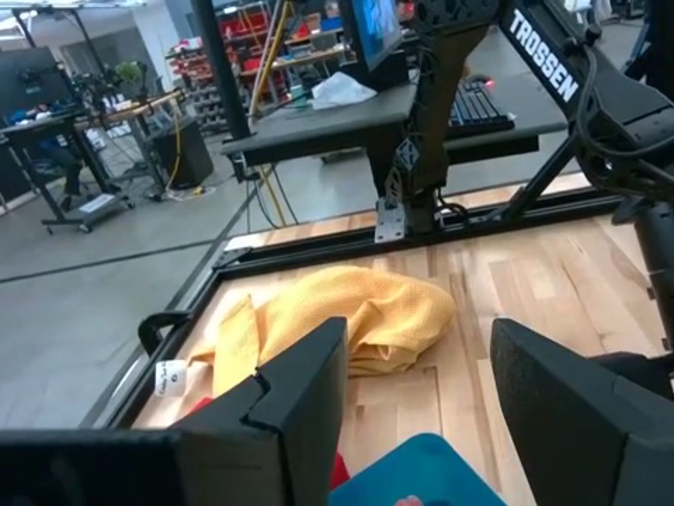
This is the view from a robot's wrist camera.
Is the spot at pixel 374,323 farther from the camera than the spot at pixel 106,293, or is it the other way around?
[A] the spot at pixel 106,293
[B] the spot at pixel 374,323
[A] the spot at pixel 106,293
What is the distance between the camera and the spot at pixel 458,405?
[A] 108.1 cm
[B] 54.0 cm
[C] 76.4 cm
[B] 54.0 cm
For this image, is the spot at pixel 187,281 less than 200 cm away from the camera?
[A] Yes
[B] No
[B] No
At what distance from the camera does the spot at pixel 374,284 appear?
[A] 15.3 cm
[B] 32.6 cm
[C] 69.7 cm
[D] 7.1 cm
[C] 69.7 cm
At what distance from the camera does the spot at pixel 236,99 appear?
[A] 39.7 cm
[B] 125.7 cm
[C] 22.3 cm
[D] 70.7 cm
[B] 125.7 cm
